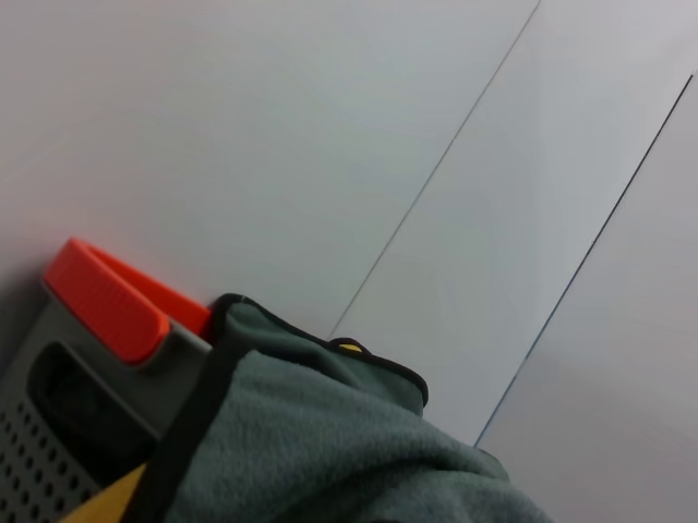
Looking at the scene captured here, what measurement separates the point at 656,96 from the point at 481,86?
0.382m

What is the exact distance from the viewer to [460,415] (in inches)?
30.40

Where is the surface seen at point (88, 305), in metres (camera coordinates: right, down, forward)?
(-0.107, 0.017, 0.283)

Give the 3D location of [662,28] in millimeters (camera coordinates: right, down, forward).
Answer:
(372, -275, 779)

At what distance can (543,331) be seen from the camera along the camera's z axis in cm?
84.7

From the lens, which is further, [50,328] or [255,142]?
[255,142]

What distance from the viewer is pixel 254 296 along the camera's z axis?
47.1cm

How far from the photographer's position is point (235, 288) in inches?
17.86

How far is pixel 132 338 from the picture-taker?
0.846 feet

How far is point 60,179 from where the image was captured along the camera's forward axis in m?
0.344

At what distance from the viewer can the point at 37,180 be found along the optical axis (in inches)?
13.22

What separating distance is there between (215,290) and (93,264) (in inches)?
5.73

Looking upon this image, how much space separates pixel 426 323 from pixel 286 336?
0.234m

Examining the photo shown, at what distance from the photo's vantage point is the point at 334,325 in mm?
545

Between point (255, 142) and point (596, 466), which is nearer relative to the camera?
point (255, 142)

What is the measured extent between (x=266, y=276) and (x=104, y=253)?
0.144 meters

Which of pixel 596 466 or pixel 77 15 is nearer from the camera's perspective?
pixel 77 15
